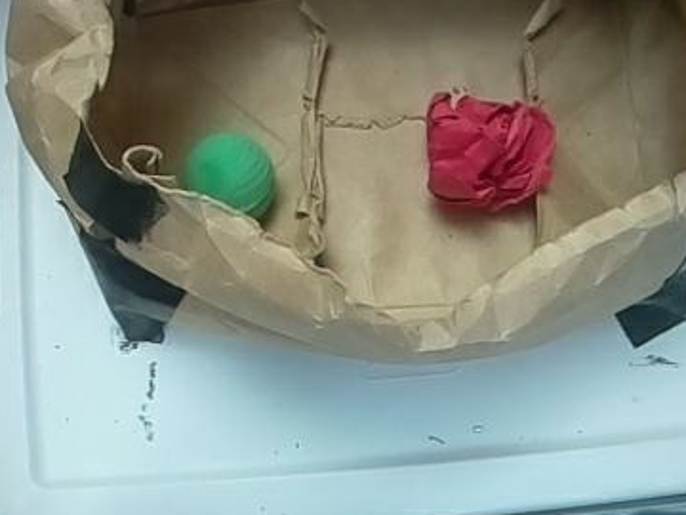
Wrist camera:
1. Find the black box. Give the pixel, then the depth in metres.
Not in the image.
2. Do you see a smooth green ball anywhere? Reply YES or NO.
YES.
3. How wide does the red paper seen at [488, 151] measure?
0.058 m.
